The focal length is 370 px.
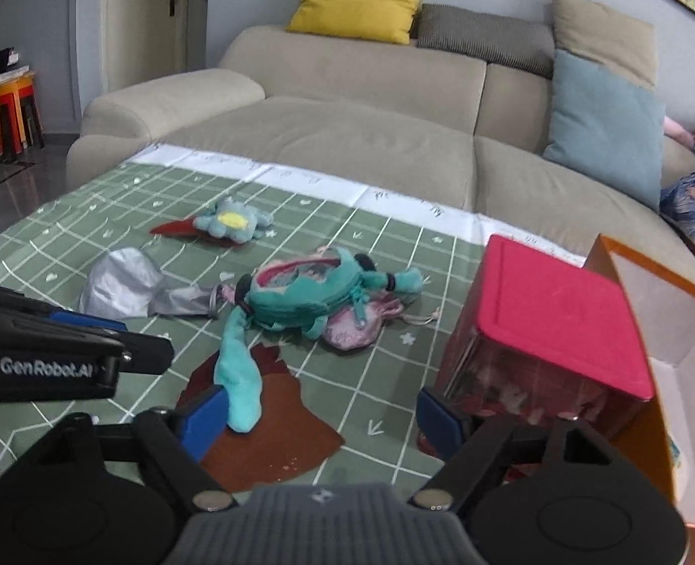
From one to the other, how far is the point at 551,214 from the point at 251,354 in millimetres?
593

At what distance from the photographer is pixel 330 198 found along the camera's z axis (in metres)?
0.520

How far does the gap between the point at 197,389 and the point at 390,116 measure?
938 mm

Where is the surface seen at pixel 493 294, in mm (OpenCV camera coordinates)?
(79, 6, 193)

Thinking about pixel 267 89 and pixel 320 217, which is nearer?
pixel 320 217

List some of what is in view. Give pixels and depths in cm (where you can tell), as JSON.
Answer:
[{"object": "red box", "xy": [551, 331], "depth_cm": 17.6}, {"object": "beige sofa", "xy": [355, 136], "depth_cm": 75.8}, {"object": "pink pouch", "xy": [351, 325], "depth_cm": 29.0}, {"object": "open orange cardboard box", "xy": [681, 367]}]

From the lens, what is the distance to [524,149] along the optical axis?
103.3 cm

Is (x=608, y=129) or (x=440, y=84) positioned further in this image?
(x=440, y=84)

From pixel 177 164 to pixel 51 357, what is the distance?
57.8 cm

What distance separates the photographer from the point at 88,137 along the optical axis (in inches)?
29.99

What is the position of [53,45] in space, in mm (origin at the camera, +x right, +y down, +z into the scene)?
(-1809, -1552, 1454)

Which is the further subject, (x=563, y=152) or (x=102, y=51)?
(x=102, y=51)

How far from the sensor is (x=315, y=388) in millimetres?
266

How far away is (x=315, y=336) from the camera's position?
28.0 centimetres

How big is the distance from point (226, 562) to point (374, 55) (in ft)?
4.260

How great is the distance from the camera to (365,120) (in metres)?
0.878

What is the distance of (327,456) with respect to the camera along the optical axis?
8.73 inches

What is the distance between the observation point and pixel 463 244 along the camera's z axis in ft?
1.537
